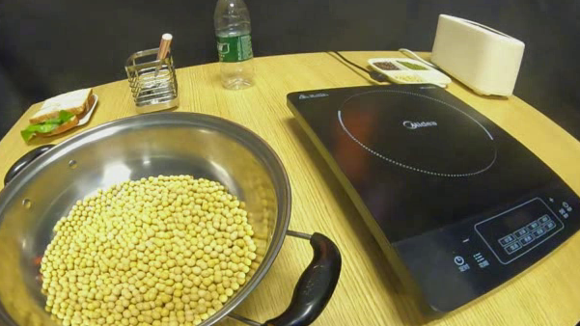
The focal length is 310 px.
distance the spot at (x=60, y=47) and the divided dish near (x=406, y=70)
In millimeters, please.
858
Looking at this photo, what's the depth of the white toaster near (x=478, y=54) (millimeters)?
495
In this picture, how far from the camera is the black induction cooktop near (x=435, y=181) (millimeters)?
262
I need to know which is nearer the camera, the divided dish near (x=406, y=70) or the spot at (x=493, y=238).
spot at (x=493, y=238)
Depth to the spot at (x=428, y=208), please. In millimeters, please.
235
